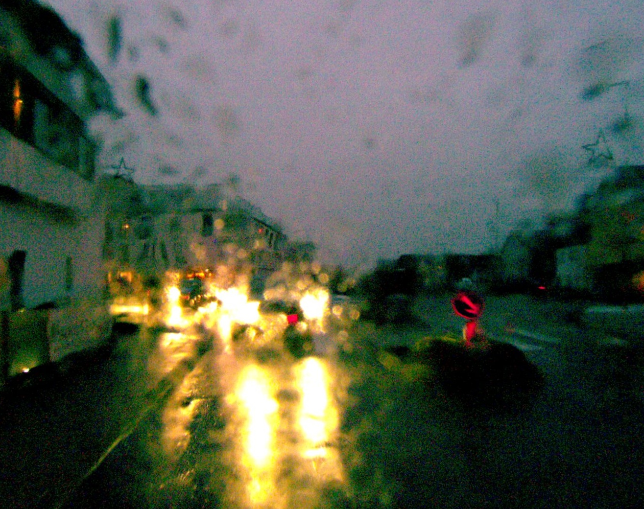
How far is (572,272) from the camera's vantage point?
61.3 metres

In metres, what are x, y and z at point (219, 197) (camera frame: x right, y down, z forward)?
(-12.04, -6.57, 53.08)

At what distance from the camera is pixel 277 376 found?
8.10 metres

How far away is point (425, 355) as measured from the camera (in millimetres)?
7298

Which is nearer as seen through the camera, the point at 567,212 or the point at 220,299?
the point at 220,299

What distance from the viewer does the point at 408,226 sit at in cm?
747

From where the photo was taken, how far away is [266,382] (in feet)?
25.0

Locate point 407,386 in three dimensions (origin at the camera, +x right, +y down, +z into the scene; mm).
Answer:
(1273, 2018, 7151)

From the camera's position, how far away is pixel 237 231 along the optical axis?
51100 millimetres

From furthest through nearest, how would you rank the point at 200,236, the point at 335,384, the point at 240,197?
the point at 240,197 > the point at 200,236 > the point at 335,384

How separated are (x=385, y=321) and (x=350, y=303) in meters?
11.4

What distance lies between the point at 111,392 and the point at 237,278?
46432 mm

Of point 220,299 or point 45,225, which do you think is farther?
point 220,299

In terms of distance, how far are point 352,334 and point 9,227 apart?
909 cm

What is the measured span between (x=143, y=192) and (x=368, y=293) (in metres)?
37.3

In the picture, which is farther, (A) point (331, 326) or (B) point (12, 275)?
(A) point (331, 326)

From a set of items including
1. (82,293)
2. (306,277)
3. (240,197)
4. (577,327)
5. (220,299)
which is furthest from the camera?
(240,197)

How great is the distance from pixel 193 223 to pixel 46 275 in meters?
41.7

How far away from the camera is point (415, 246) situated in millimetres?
7555

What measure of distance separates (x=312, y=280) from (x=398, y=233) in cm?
2385

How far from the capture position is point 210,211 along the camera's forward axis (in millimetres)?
51689

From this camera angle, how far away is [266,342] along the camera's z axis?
37.1 feet

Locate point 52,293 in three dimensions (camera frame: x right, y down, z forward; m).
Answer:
(-7.04, 0.99, 11.38)
